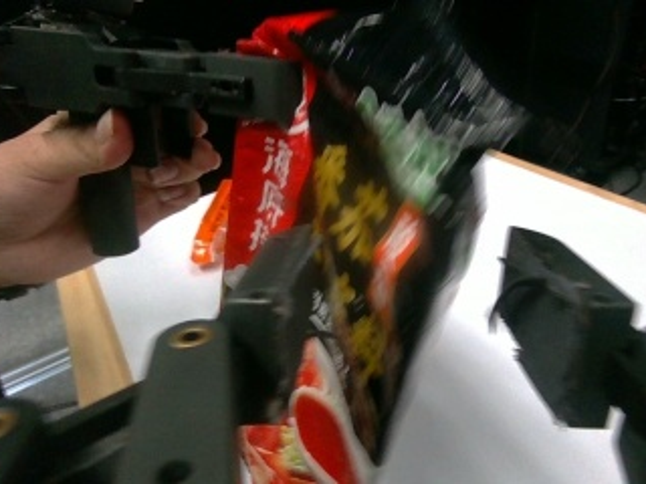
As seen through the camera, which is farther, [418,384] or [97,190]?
[418,384]

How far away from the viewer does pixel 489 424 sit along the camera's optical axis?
0.282 m

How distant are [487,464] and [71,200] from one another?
278mm

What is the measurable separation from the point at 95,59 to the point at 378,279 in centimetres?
13.5

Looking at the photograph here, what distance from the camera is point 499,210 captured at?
0.480 metres

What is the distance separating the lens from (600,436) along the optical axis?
0.854 feet

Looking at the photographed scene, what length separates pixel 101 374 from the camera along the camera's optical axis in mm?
397

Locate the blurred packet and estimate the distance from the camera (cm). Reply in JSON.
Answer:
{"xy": [372, 243], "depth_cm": 14.4}

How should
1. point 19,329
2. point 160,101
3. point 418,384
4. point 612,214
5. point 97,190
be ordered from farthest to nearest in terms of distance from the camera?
point 19,329 > point 612,214 > point 418,384 > point 97,190 > point 160,101

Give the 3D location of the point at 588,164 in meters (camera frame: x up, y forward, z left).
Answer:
(0.290, 1.543, -0.989)

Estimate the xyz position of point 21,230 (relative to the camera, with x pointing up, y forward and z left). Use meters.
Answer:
(0.005, 0.227, 0.146)

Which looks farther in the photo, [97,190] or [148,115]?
[97,190]

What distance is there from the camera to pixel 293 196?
0.182m

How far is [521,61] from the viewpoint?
1.331 m

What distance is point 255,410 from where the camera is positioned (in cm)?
7.9

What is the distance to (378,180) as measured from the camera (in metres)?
0.140

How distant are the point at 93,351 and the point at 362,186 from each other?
37.5 cm

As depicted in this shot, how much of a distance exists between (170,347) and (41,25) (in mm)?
190
